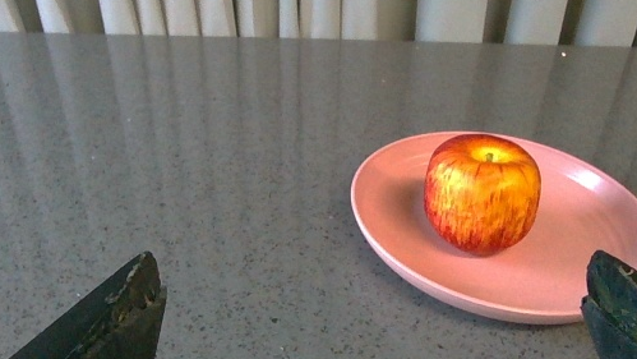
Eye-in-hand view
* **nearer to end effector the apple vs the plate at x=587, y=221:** The apple.
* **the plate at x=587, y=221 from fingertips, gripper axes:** 7.1 inches right / 5.9 inches down / 8.0 inches forward.
